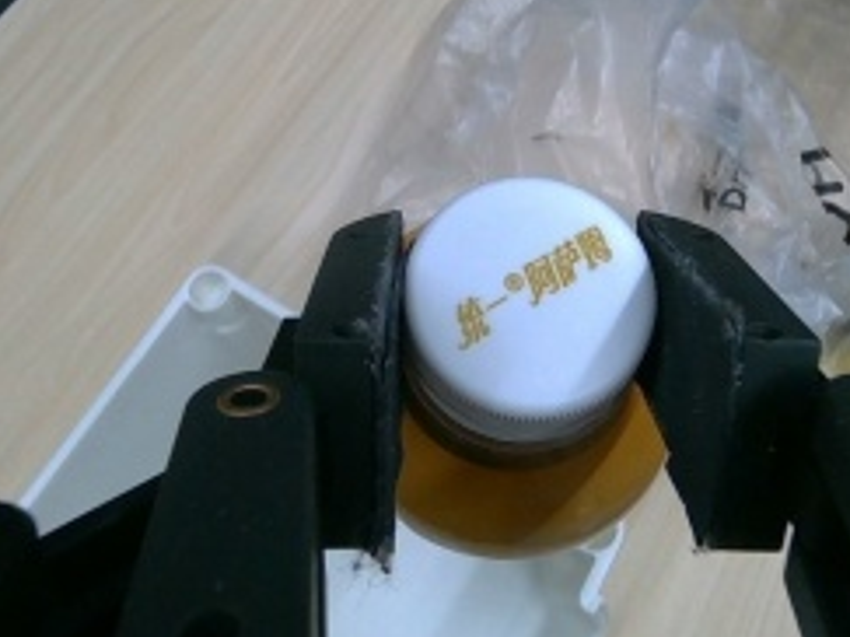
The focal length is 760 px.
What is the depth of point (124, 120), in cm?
42.6
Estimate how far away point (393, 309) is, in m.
0.088
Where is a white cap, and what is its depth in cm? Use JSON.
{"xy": [529, 288], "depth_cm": 9.0}
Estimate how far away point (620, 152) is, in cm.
29.7
